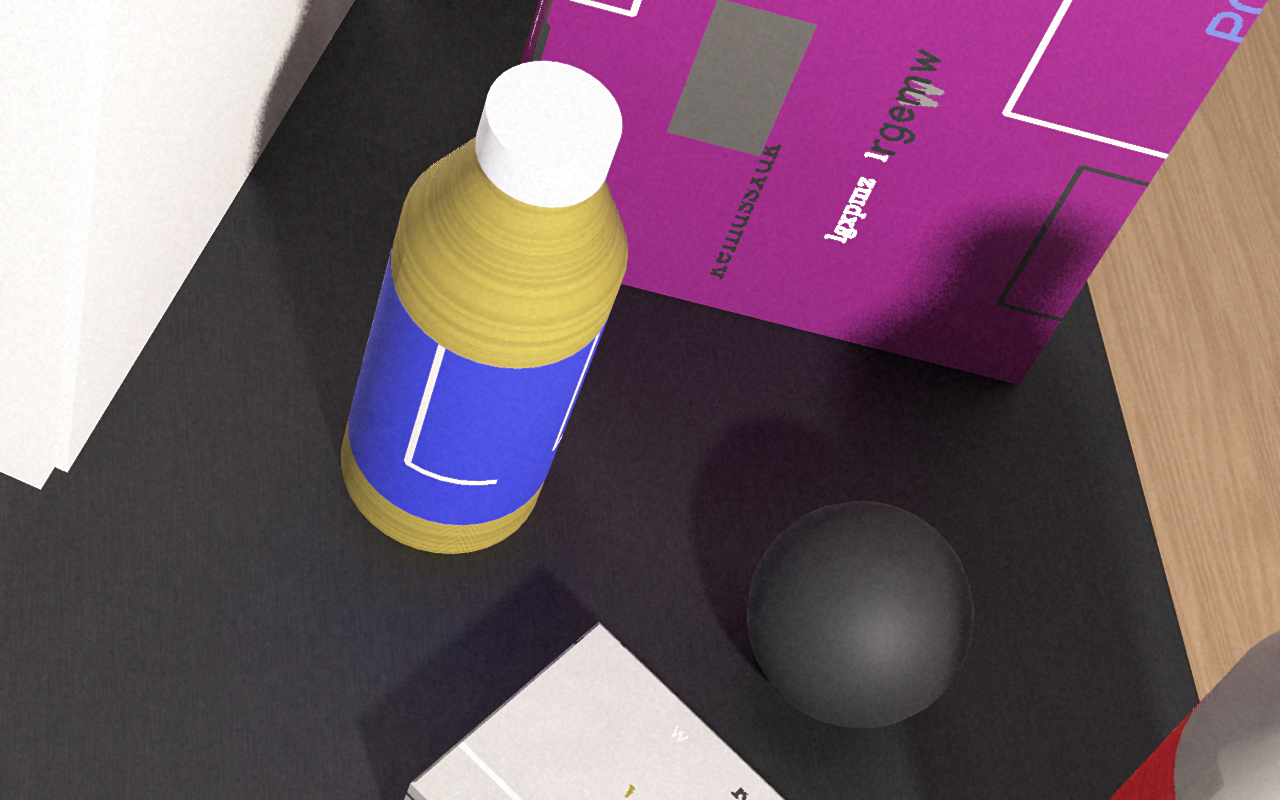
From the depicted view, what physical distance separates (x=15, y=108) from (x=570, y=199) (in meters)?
0.118

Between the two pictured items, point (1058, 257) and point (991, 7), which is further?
point (1058, 257)

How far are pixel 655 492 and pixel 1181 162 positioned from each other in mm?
1263

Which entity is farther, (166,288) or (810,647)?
(166,288)

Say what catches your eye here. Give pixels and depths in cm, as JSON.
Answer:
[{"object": "ball", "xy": [860, 614], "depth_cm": 61.4}]

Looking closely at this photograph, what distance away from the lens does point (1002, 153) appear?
2.132 feet

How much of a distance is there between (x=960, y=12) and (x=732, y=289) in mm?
128

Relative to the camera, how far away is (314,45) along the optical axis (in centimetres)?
72.0

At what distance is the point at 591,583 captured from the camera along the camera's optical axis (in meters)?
0.662

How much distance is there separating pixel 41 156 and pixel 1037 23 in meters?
0.236

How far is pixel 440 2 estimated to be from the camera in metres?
0.757

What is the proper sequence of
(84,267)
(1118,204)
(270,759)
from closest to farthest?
1. (84,267)
2. (270,759)
3. (1118,204)

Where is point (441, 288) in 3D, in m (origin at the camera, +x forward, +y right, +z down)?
(0.572, -0.044, -0.025)

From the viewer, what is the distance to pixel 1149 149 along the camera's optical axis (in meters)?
0.641

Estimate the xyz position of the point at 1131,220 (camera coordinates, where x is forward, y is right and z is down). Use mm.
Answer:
(1824, 350, -128)

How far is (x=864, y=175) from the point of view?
2.178ft

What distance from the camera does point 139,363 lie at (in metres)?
0.666

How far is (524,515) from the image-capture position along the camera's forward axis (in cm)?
66.2
